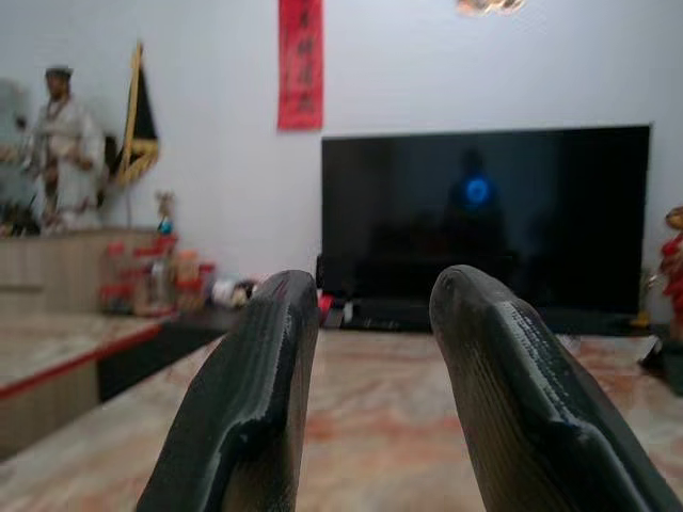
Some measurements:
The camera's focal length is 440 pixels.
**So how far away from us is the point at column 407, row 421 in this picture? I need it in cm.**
51

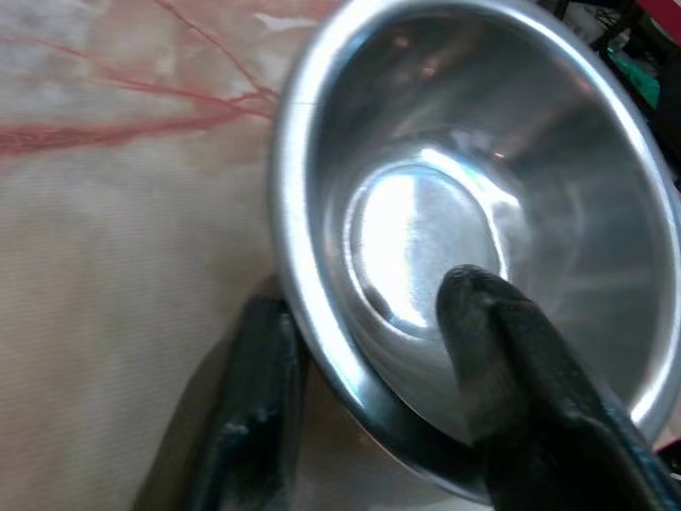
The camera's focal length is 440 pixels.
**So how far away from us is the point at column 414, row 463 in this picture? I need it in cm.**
7

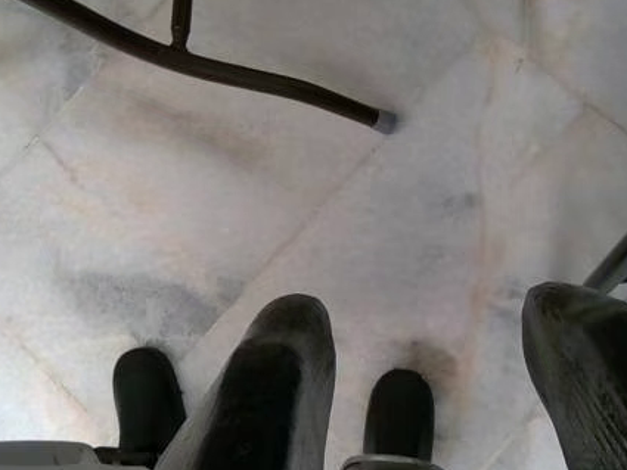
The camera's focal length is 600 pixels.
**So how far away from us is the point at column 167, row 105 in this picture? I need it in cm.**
72

